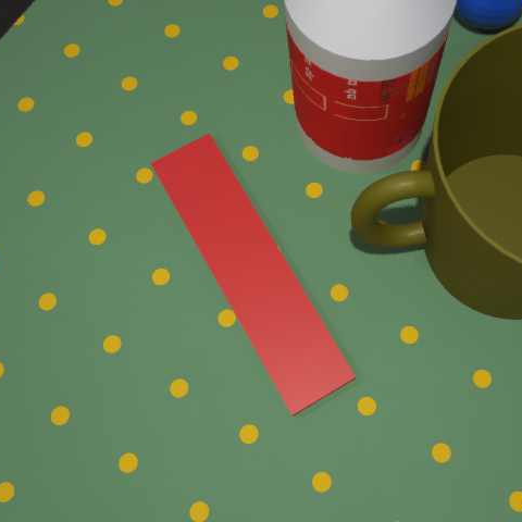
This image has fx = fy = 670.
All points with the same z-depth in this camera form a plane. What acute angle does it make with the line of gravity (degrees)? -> 72 degrees
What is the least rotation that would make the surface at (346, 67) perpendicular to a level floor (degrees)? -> 0 degrees
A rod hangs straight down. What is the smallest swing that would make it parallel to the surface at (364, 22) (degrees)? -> 35 degrees
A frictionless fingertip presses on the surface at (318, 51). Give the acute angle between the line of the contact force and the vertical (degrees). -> 89 degrees
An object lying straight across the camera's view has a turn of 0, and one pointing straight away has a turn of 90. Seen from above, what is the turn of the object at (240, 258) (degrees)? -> 61 degrees
